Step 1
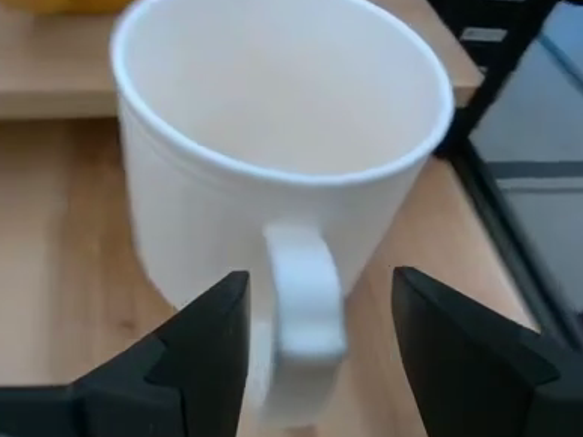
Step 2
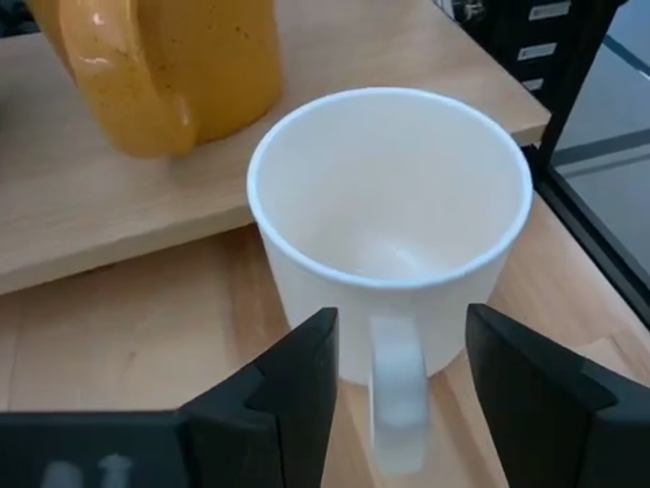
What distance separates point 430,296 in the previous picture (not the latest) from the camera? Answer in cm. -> roughly 9.0 centimetres
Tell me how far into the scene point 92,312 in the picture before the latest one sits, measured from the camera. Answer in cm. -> roughly 16.6 centimetres
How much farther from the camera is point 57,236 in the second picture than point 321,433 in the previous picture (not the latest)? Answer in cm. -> 2.8 centimetres
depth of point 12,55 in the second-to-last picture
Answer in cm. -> roughly 17.1 centimetres
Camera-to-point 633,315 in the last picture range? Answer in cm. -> roughly 19.7 centimetres
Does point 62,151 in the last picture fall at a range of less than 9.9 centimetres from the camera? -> nope
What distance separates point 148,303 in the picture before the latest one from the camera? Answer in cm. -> roughly 17.2 centimetres
